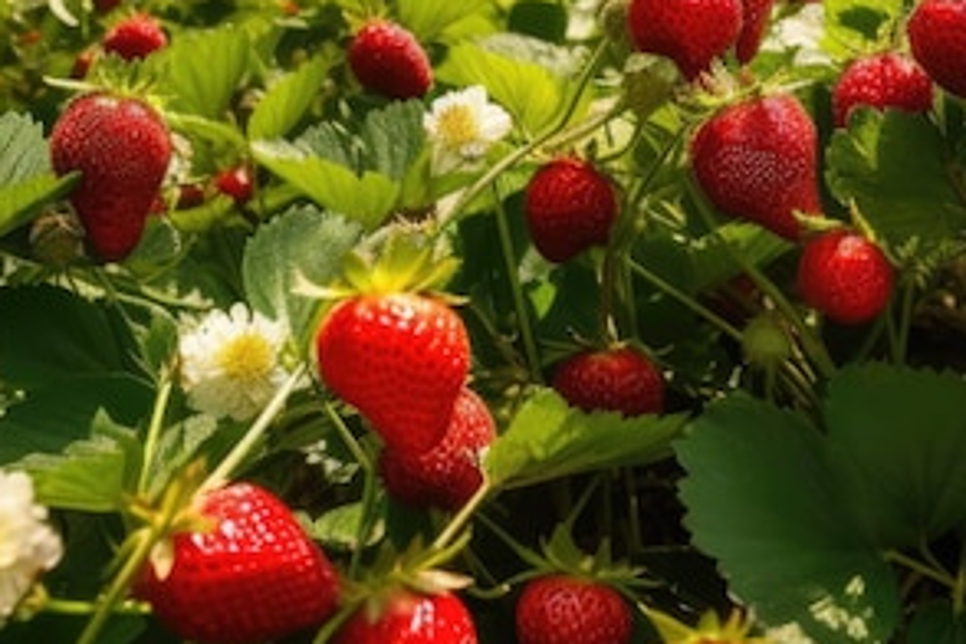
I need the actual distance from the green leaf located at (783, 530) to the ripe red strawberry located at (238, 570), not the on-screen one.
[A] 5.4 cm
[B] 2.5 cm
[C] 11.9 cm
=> C
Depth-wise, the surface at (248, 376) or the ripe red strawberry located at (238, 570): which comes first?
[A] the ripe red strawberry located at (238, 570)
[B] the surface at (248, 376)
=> A
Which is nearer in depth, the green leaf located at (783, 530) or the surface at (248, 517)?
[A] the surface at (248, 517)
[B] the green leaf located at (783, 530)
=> A
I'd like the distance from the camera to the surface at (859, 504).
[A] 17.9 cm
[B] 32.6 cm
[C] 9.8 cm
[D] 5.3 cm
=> B
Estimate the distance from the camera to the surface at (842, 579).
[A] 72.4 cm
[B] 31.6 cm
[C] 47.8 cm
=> B
